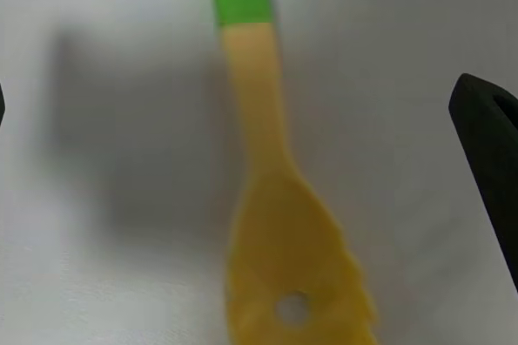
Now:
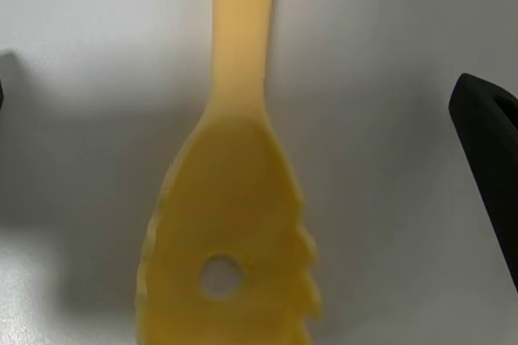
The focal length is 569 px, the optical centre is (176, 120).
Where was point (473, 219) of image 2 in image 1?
hidden
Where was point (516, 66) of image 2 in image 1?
[496, 74]
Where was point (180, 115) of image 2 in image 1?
[223, 184]
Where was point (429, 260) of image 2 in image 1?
[465, 257]
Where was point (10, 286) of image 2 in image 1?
out of view
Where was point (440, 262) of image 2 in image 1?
[475, 256]
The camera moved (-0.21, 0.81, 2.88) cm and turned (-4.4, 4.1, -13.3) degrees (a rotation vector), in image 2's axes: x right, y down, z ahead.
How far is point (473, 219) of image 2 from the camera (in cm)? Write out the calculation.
Same point in image 1: hidden, so can't triangulate
Depth by eye ≈ 14.4 cm
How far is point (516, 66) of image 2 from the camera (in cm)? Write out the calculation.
Same point in image 1: (496, 74)
Lens distortion: small
With the camera's turn undone = (496, 74) rotated by (4.4, -4.1, 13.3) degrees = (453, 101)
Disparity in x = 453 - 516 = -63 px
Pixels from centre = 453 - 176 = 277 px
Depth = (focal length × move right - pixels from centre × move ahead) / disparity = (569 × (-0.21) - 277 × 2.88) / (-63) = (-119.49 - 797.76) / (-63) = -917.25 / (-63) = 14.6 cm
